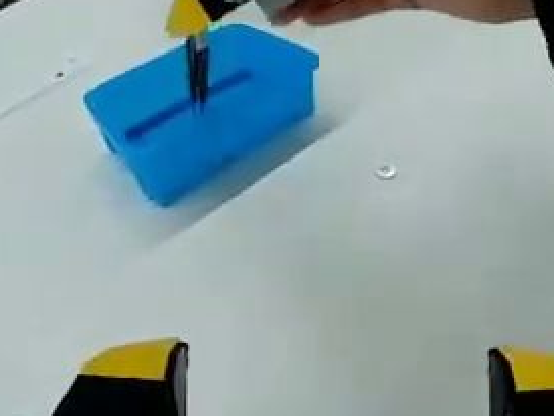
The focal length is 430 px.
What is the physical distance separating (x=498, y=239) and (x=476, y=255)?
2.1cm

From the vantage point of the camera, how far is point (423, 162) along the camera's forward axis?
0.300 metres

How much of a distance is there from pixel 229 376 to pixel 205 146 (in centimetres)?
15.6

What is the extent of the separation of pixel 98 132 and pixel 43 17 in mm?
480

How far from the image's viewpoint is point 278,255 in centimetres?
26.3

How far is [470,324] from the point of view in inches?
8.39

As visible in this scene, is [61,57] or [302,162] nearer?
[302,162]

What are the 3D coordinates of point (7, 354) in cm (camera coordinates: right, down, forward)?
(-18.0, 10.3, 23.0)

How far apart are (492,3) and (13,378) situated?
0.334 meters

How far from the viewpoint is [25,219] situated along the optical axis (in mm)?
311

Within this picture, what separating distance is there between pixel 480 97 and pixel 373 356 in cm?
25.9

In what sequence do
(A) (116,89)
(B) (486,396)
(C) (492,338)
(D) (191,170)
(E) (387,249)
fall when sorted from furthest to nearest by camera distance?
(A) (116,89)
(D) (191,170)
(E) (387,249)
(C) (492,338)
(B) (486,396)

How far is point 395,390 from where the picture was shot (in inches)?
7.75

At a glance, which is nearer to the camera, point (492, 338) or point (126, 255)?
point (492, 338)

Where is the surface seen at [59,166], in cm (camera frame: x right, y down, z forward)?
(-19.8, -3.0, 35.0)

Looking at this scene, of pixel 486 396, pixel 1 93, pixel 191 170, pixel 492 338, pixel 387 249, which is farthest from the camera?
pixel 1 93

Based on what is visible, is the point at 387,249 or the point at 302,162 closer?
the point at 387,249

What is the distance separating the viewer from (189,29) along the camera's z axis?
219 mm

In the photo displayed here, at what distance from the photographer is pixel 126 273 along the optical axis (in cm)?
26.7

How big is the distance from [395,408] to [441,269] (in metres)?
0.090

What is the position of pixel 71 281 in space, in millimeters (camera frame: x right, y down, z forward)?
(-141, 54, 266)

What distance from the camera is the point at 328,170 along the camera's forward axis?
0.306 metres

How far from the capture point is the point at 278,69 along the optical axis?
36.6 cm
